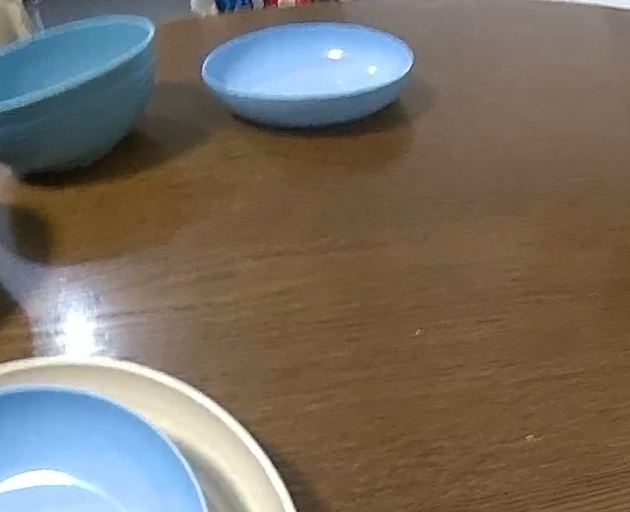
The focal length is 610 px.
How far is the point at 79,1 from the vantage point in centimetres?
397.9

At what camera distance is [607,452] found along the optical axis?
0.213 m

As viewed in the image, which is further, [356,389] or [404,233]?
[404,233]

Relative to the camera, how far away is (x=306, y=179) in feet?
1.180

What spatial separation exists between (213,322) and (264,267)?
0.138ft

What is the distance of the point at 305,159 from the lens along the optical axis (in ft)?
1.241

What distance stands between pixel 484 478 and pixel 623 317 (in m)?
0.119

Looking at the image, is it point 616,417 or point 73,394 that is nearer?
point 73,394

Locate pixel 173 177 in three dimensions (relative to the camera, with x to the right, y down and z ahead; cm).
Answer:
(-8.6, -5.1, 37.5)

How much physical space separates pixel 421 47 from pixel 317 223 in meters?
0.284

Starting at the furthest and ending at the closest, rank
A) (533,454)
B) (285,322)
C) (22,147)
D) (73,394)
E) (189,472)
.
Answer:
1. (22,147)
2. (285,322)
3. (533,454)
4. (73,394)
5. (189,472)

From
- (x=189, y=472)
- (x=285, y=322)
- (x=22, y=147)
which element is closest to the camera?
(x=189, y=472)

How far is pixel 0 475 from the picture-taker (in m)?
0.175

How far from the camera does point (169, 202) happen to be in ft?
1.152

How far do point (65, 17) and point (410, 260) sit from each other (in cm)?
409.1

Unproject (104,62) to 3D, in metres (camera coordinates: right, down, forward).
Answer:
(-0.152, -0.155, 0.437)

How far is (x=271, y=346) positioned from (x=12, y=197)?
9.22 inches

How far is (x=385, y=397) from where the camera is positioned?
238mm

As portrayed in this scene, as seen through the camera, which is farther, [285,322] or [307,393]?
[285,322]

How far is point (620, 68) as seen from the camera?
0.509 m

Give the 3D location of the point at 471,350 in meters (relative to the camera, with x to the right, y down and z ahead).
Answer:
(0.067, 0.038, 0.255)

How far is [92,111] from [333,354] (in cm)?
21.4

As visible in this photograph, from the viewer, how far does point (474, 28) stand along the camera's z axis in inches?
22.38
